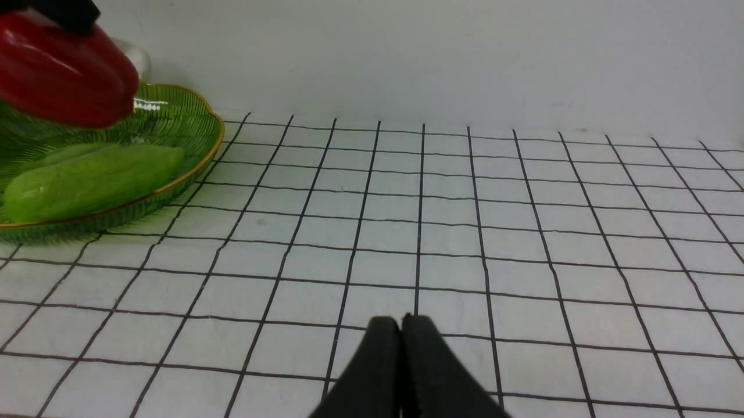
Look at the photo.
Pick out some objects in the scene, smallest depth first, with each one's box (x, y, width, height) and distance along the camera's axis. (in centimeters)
green cucumber: [4, 145, 181, 77]; 36.7 cm
green cucumber: [19, 142, 98, 31]; 46.8 cm
green basket: [0, 84, 224, 158]; 49.2 cm
white object: [112, 38, 39, 43]; 51.7 cm

